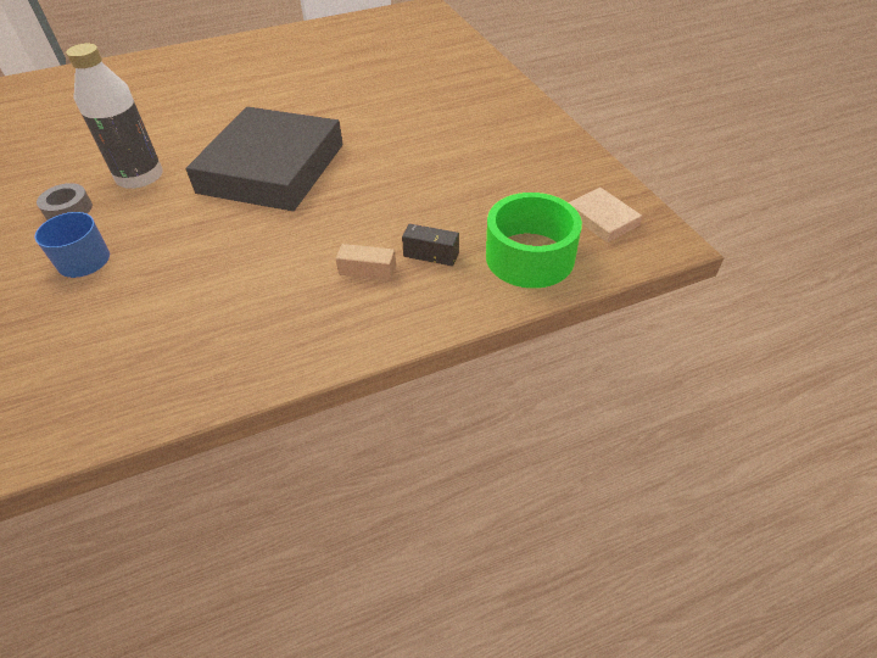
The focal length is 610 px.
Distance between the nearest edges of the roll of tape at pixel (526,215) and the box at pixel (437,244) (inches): 1.1
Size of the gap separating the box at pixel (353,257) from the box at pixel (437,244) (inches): 0.6
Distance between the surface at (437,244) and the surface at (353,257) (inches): 3.3
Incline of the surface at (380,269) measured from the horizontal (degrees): 89
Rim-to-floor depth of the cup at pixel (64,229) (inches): 1.6
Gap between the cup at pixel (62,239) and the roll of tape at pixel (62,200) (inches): 1.9
